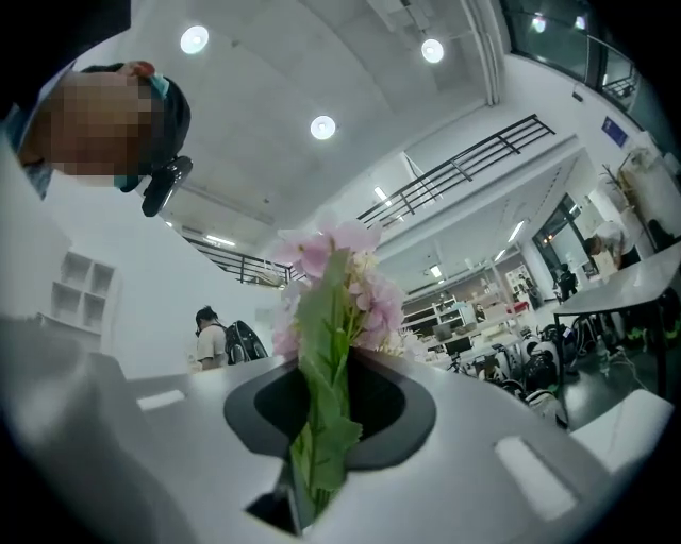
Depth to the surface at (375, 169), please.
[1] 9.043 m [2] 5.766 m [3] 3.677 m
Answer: 3
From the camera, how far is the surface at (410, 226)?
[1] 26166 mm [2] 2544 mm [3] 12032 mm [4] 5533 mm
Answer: 2
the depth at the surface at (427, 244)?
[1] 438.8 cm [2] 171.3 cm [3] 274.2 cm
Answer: 3
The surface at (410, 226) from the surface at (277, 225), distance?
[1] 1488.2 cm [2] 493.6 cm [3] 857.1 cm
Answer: 2
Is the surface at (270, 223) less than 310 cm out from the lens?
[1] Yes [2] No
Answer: 2
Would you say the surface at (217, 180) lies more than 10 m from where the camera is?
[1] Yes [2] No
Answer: 2
